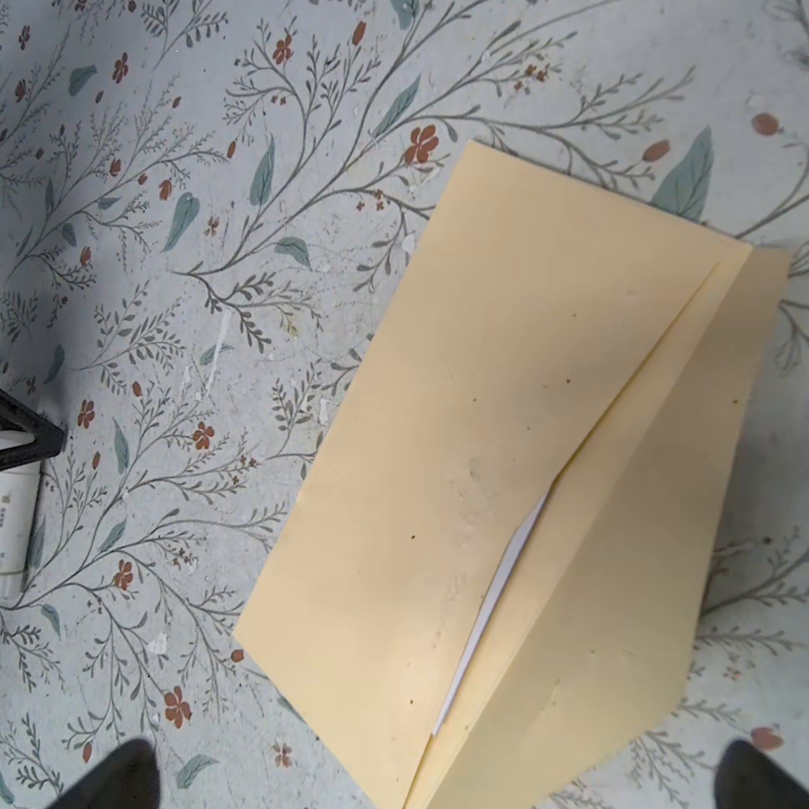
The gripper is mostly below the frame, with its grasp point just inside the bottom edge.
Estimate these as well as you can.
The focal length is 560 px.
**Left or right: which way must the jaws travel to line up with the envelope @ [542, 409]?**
Right

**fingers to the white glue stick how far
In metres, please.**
About 0.346m

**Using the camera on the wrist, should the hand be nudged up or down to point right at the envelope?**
Up

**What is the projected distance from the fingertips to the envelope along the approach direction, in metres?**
About 0.116m

